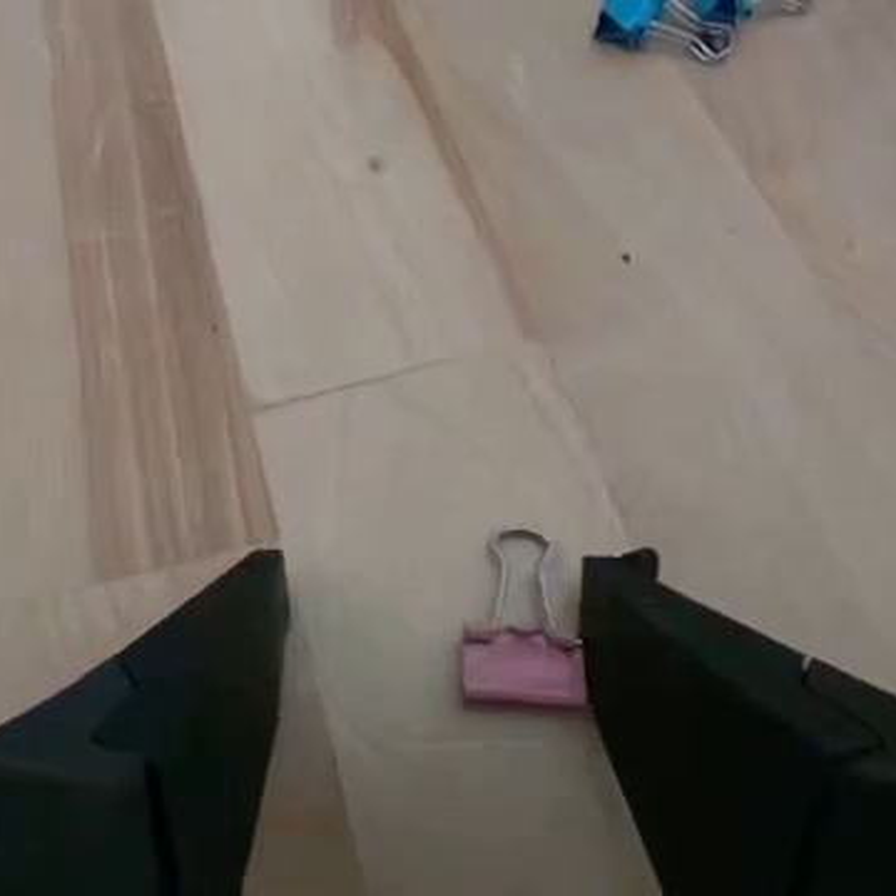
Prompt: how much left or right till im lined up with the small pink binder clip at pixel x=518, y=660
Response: The TCP must translate sideways to align with the small pink binder clip at pixel x=518, y=660, by 0.012 m right.

